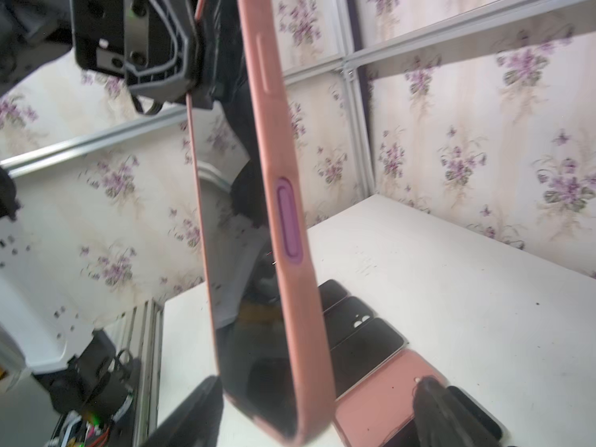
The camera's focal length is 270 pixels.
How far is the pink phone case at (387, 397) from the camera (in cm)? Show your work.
Real span: about 15.4 cm
Edges: (342, 440), (426, 362)
Span in the image = sqrt((426 - 342)^2 + (440 - 362)^2) = 115 px
Depth = focal length * real span / span in the image = 270 * 15.4 / 115 = 36.2 cm
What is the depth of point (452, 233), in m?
0.62
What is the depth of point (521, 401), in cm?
32.4
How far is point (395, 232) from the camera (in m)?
0.69
